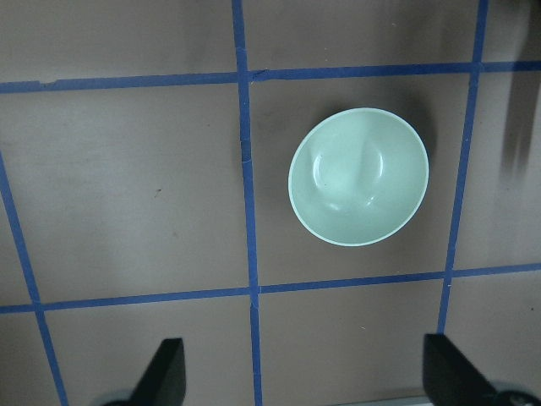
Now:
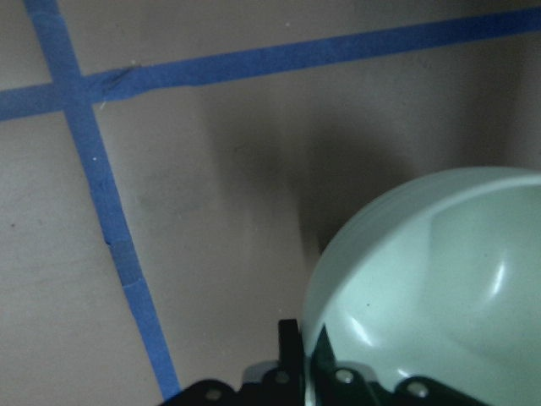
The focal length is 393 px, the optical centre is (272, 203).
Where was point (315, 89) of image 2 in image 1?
[335, 87]
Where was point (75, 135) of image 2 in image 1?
[239, 93]
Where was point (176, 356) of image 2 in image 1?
[256, 205]
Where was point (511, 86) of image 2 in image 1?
[428, 97]
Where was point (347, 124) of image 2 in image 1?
[347, 104]
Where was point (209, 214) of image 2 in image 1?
[283, 135]
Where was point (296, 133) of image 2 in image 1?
[325, 104]
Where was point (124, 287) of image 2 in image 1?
[242, 162]
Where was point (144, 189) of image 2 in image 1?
[259, 119]
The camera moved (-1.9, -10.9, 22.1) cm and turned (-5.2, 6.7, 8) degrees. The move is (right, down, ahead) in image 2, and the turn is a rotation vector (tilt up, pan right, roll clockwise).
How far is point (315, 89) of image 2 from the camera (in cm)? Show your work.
Same point in image 1: (335, 87)
Lens distortion: small
Without the rotation = (335, 87) rotated by (5.2, -6.7, -8) degrees = (270, 44)
Shift in x = 270 - 315 = -45 px
Pixels from centre = 270 - 272 = -2 px
Depth = (focal length * move right - pixels from centre * move ahead) / shift = (393 * (-1.9) - (-2) * 22.1) / (-45) = (-746.7 - (-44.2)) / (-45) = -702.5 / (-45) = 15.6 cm
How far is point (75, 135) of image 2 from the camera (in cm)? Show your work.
Same point in image 1: (239, 93)
Lens distortion: small
Without the rotation = (239, 93) rotated by (5.2, -6.7, -8) degrees = (172, 60)
Shift in x = 172 - 75 = 97 px
Pixels from centre = 172 - 272 = -100 px
Depth = (focal length * move right - pixels from centre * move ahead) / shift = (393 * (-1.9) - (-100) * 22.1) / 97 = (-746.7 - (-2210)) / 97 = 1463.3 / 97 = 15.1 cm
